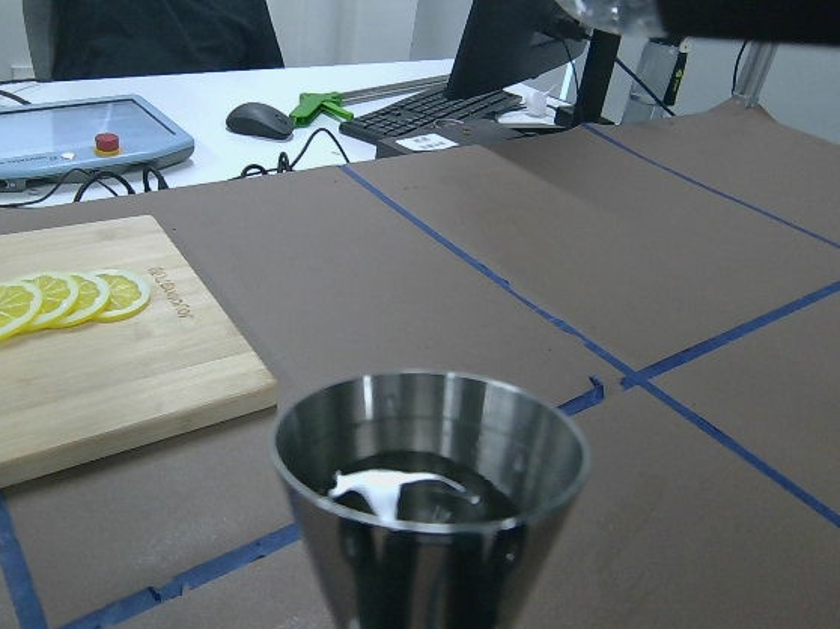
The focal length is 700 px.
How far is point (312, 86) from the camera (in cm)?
134.3
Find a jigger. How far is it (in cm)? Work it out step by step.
Position in the image: (434, 574)
Opposite edges: (292, 510), (566, 510)
Span in the image = 566 − 292 = 274 px
True span ≈ 4.0 cm
Distance = focal length × true span / span in the image = 700 × 4.0 / 274 = 10.2 cm
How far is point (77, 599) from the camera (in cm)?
30.4
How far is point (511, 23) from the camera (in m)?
0.91
